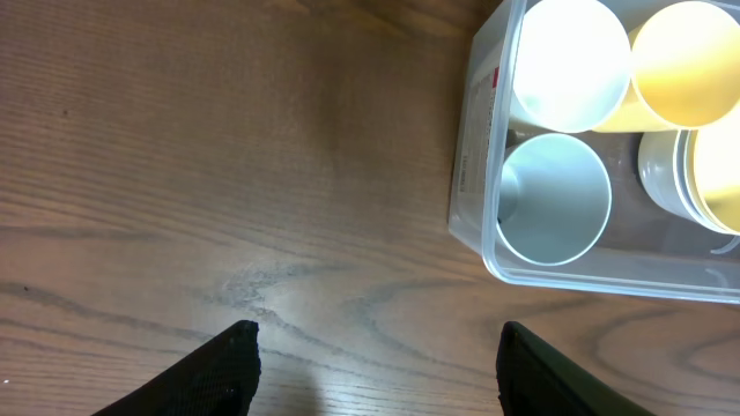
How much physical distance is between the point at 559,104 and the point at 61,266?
351mm

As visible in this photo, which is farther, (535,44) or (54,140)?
(54,140)

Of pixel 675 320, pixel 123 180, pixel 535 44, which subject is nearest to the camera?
pixel 535 44

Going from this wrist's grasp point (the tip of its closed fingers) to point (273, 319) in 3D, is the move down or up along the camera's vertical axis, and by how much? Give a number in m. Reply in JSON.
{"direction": "down", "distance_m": 0.052}

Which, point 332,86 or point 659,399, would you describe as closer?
point 332,86

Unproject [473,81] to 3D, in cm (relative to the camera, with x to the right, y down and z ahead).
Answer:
(7.2, -9.1, 26.9)

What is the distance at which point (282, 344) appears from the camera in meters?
0.292

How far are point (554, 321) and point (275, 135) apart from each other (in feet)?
0.914

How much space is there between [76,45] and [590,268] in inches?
14.63

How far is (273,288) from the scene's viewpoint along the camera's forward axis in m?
0.287

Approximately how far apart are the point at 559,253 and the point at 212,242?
0.237 meters

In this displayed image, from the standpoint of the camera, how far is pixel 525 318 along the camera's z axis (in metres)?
0.319

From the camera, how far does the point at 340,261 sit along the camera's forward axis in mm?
293

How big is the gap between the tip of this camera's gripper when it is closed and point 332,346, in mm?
218

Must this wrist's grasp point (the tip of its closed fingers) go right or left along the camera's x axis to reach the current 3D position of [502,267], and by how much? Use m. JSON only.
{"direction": "right", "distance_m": 0.073}

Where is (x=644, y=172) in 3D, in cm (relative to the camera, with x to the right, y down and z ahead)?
(22.4, -3.0, 30.6)

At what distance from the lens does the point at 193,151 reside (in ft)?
0.890

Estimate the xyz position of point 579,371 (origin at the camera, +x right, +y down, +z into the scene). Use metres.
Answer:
(0.038, 0.030, 0.068)

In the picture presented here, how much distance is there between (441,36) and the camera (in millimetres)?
290

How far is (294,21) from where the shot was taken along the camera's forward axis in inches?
10.77

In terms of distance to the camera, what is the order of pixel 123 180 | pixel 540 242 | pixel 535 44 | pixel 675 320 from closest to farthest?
1. pixel 535 44
2. pixel 540 242
3. pixel 123 180
4. pixel 675 320

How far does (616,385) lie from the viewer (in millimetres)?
338

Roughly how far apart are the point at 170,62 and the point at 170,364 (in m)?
0.222

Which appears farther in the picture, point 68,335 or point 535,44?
point 68,335

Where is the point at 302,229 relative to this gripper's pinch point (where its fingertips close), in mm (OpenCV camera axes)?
(-53, -18, 192)

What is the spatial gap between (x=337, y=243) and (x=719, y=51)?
0.279 metres

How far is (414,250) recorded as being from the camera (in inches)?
11.83
